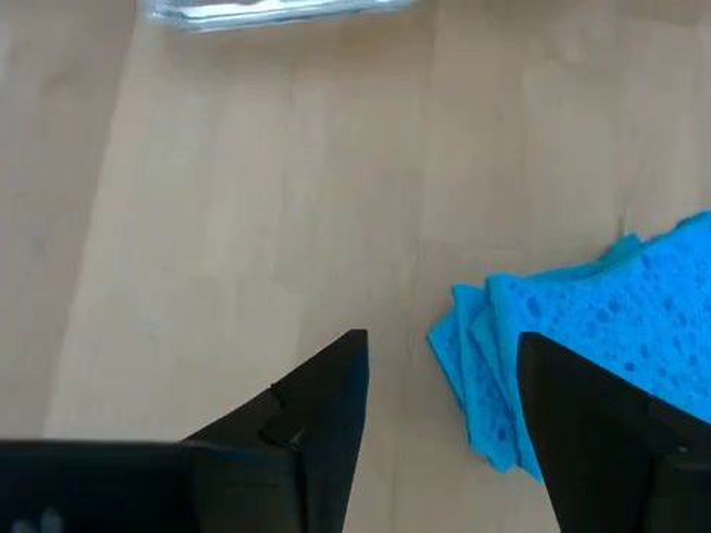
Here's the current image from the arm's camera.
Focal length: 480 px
> Along the viewing direction, how far away is the sponge seen at <640, 333> (cm)? Roughly is fine.
14
> Along the viewing direction, how far away is the surface at <499, 236> (cm)? Roughly is fine.
23
> Along the viewing direction, how far away is the surface at <191, 401> (cm)? Roughly is fine.
21
> Along the viewing direction, how far away is the surface at <174, 305> (cm)? Roughly is fine.
21
> Along the viewing direction, how far away is the surface at <193, 98> (cm)? Roughly is fine.
23
> Along the viewing direction, how far away is the surface at <184, 190> (cm)? Roughly is fine.
22
